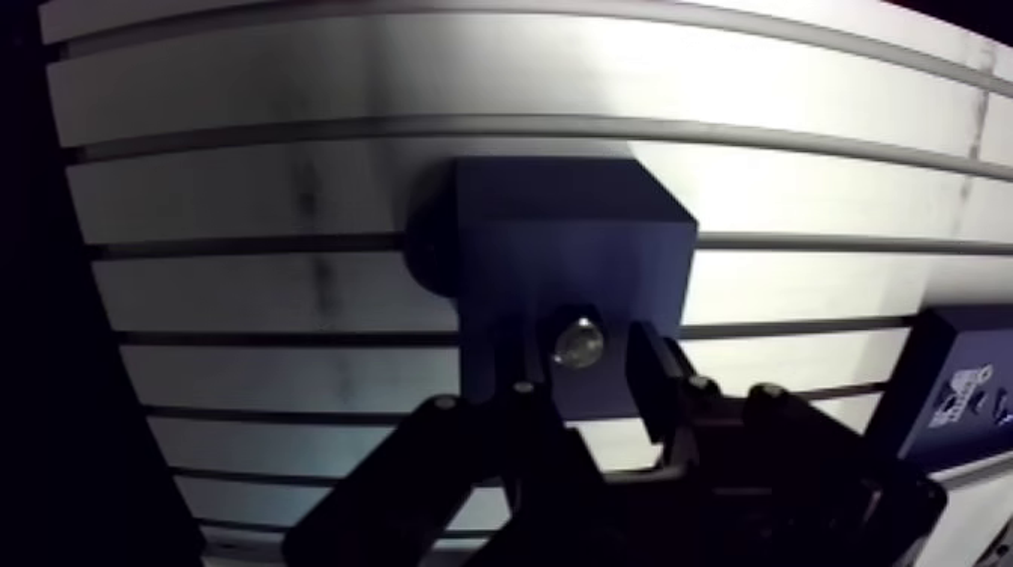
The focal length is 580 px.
### Could you estimate how far the dark blue tray located at <938, 370> is from the camera in mm?
263 mm

### Planning a pinch grasp: is the bolt located at <578, 340> narrower than the 40 mm finger gap?
yes

### Can you measure the slotted bench located at <272, 302> to the bolt located at <578, 340> in mm?
149 mm

### Now find how far the dark blue block located at <573, 226> is from the dark blue tray located at <938, 370>. Answer in mm.
268 mm

